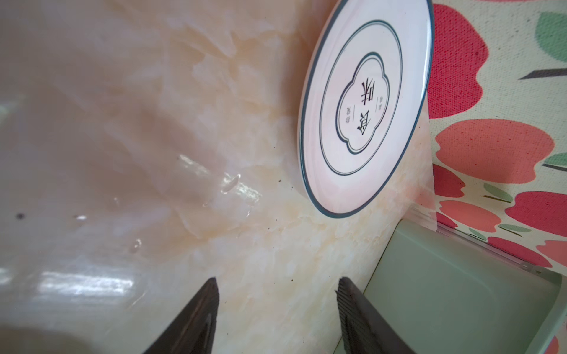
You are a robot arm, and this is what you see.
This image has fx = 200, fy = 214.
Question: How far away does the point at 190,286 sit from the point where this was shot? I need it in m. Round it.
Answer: Around 0.13 metres

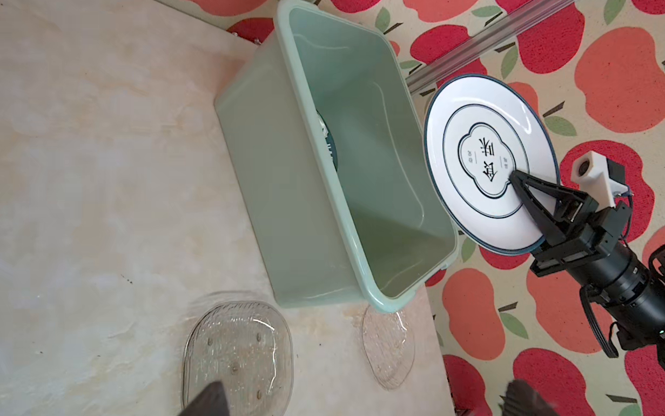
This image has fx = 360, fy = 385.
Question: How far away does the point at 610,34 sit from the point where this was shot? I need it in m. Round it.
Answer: Around 0.62 metres

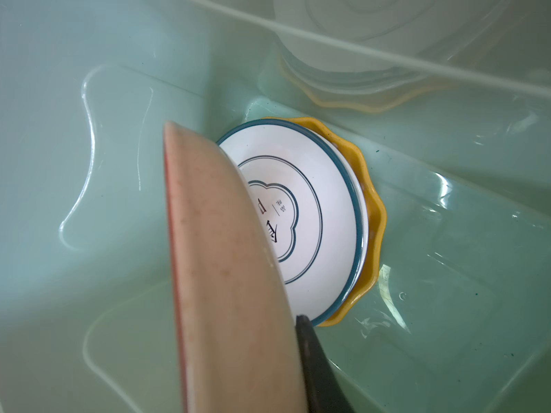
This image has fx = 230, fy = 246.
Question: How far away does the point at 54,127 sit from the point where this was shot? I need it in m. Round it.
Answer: Around 0.14 metres

